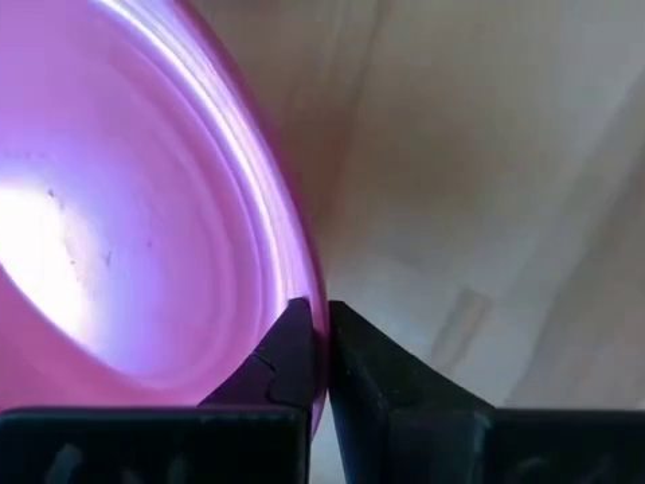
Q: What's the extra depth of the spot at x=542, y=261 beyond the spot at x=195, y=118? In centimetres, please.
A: 3.2 cm
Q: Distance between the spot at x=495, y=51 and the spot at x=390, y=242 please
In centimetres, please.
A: 6.3 cm
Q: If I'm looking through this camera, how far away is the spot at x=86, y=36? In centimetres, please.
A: 11.1 cm
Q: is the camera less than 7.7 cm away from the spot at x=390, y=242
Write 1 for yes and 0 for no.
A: 0
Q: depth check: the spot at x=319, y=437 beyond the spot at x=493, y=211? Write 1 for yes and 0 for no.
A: 1
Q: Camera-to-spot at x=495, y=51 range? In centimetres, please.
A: 12.1 cm
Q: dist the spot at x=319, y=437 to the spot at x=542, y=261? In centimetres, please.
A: 12.1 cm
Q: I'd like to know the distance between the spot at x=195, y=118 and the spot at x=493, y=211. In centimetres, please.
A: 9.2 cm
